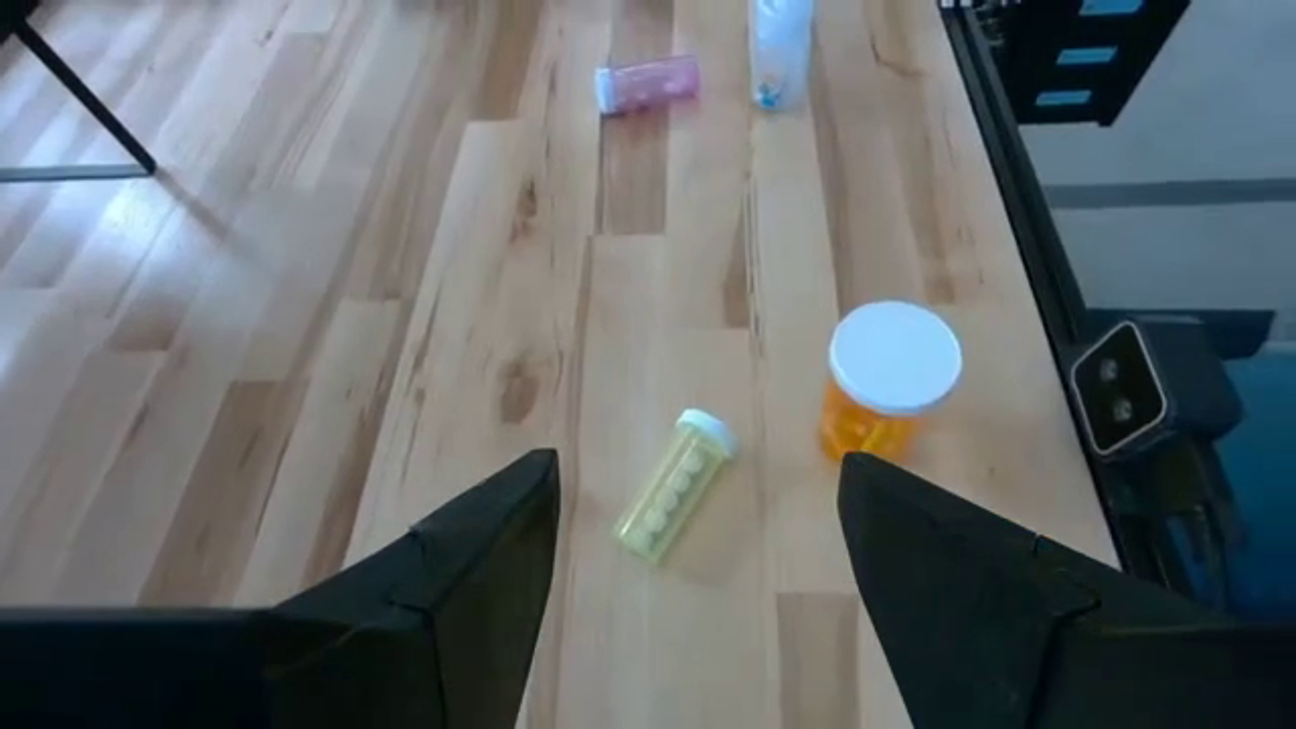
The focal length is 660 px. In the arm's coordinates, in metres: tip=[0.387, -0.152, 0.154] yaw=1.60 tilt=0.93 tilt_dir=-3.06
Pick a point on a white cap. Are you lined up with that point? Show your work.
White cap: pixel (894, 351)
Spot straight below the gripper: (717, 661)
Gap right in the image ~ 0.069 m
Gap up in the image ~ 0.090 m
Image right, in the arm's axes = (cos(yaw), sin(yaw)) = (cos(1.60), sin(1.60)) = (-0.029, 1.000)
Image up, in the arm's axes = (-sin(yaw), cos(yaw)) = (-1.000, -0.029)
Move = gap right * image right + gap up * image up = 0.069 * (-0.029, 1.000) + 0.090 * (-1.000, -0.029) = (-0.092, 0.066) m
Target = tip + move = (0.387, -0.152) + (-0.092, 0.066) = (0.295, -0.086) m
Distance to move = sqrt((-0.092)**2 + 0.066**2) = 0.113 m
Lined up (within 0.02 m)? 0.113 >= 0.02, so no
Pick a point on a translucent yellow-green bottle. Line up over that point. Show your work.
Translucent yellow-green bottle: pixel (703, 444)
Spot straight below the gripper: (717, 661)
Gap right in the image ~ 0.000 m
Gap up in the image ~ 0.088 m
Image right, in the arm's axes = (cos(yaw), sin(yaw)) = (cos(1.60), sin(1.60)) = (-0.029, 1.000)
Image up, in the arm's axes = (-sin(yaw), cos(yaw)) = (-1.000, -0.029)
Move = gap right * image right + gap up * image up = 0.000 * (-0.029, 1.000) + 0.088 * (-1.000, -0.029) = (-0.088, -0.003) m
Target = tip + move = (0.387, -0.152) + (-0.088, -0.003) = (0.299, -0.155) m
Distance to move = sqrt((-0.088)**2 + (-0.003)**2) = 0.088 m
Lined up to begin with (within 0.02 m)? 0.088 >= 0.02, so no
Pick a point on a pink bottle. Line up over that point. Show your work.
Pink bottle: pixel (644, 84)
Spot straight below the gripper: (717, 661)
Gap right in the image ~ -0.025 m
Gap up in the image ~ 0.326 m
Image right, in the arm's axes = (cos(yaw), sin(yaw)) = (cos(1.60), sin(1.60)) = (-0.029, 1.000)
Image up, in the arm's axes = (-sin(yaw), cos(yaw)) = (-1.000, -0.029)
Move = gap right * image right + gap up * image up = -0.025 * (-0.029, 1.000) + 0.326 * (-1.000, -0.029) = (-0.325, -0.034) m
Target = tip + move = (0.387, -0.152) + (-0.325, -0.034) = (0.062, -0.186) m
Distance to move = sqrt((-0.325)**2 + (-0.034)**2) = 0.327 m
Lined up to begin with (within 0.02 m)? 0.327 >= 0.02, so no
